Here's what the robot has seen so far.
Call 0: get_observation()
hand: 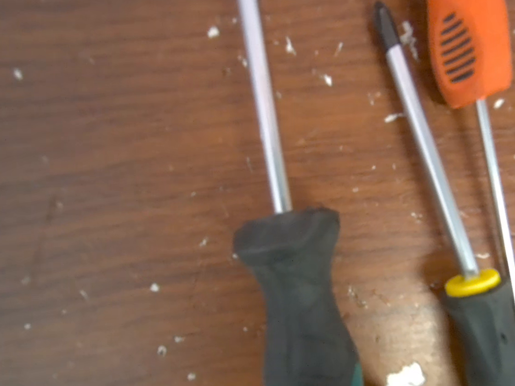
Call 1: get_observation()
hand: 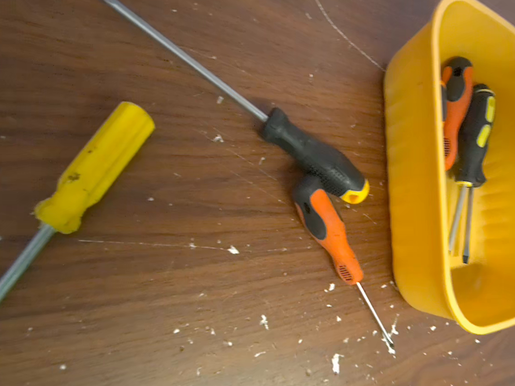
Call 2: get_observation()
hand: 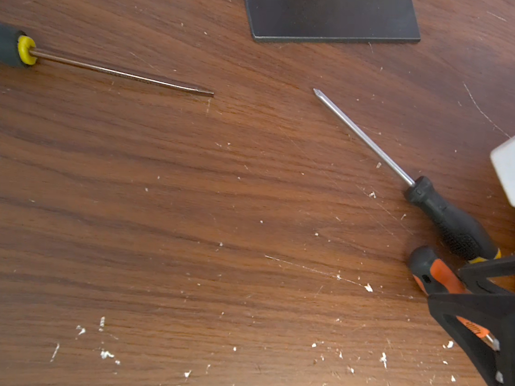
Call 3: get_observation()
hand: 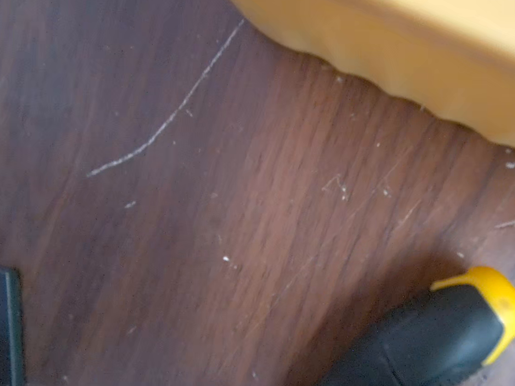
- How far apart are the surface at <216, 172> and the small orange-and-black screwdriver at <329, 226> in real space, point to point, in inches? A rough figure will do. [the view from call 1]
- 3 inches
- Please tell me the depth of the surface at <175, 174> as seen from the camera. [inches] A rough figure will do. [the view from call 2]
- 9 inches
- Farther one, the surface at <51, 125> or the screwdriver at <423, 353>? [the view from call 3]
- the surface at <51, 125>
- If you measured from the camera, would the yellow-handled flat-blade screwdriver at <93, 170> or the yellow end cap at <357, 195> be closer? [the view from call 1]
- the yellow-handled flat-blade screwdriver
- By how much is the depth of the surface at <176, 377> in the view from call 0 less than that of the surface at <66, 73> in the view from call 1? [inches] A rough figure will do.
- 4 inches
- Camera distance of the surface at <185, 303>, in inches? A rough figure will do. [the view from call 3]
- 5 inches
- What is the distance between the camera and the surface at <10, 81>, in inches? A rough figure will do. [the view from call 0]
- 4 inches
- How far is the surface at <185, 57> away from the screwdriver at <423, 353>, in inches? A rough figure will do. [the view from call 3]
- 5 inches
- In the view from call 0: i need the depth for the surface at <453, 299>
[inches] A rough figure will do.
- 3 inches
